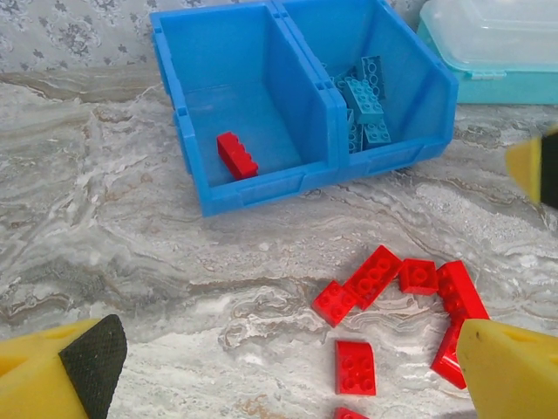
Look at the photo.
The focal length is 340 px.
(1) Sideways and up-down adjustment to point the claw at the light blue lego at <359, 95> (cm)? Answer in JSON. Count right and up as positive.
Solution: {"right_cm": 9.5, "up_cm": 1.4}
(2) For alignment with the red lego at <233, 153>, would you move the gripper left or right? Answer in JSON.
Solution: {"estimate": "left"}
